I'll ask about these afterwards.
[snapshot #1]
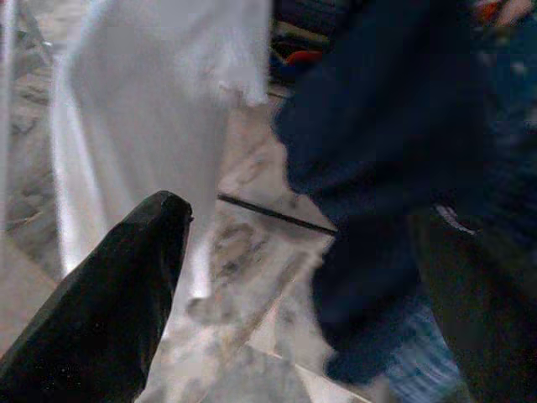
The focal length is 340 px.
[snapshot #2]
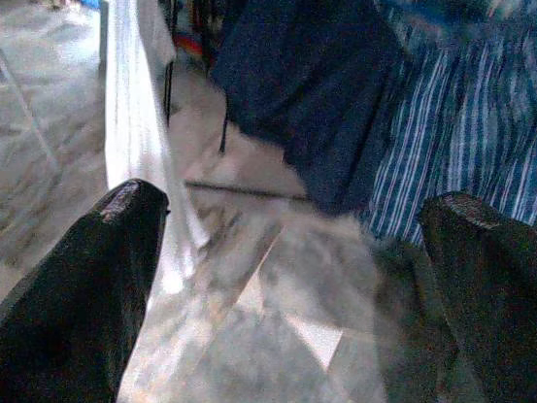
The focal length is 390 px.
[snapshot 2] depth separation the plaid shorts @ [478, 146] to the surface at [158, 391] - 27.8 cm
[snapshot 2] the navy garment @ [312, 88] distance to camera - 50.5 cm
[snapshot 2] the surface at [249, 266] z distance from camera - 103.7 cm
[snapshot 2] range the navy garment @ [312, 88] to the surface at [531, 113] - 25.7 cm
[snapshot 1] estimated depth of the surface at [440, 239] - 8.2 cm
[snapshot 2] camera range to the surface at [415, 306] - 100.6 cm
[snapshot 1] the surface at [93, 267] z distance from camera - 6.2 cm
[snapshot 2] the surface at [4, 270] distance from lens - 93.3 cm
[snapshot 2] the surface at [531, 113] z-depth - 44.9 cm
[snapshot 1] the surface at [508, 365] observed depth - 6.2 cm
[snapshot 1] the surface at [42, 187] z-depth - 93.6 cm
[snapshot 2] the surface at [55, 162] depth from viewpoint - 117.2 cm
